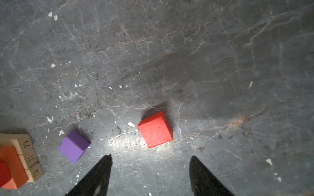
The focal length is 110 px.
Please report the left/right offset of the purple cube at column 74, row 146 from the gripper. Report lengths in centimetres.
10 centimetres to the left

Sighting down the gripper, is the red cube at column 155, row 130 within 2 centimetres of that line?
yes

How far must you still advance to be level with the purple cube at column 74, row 146 (centimetres)?
4 centimetres

would 1 centimetre of forward travel leave the gripper short of the red cube at column 155, row 130
yes

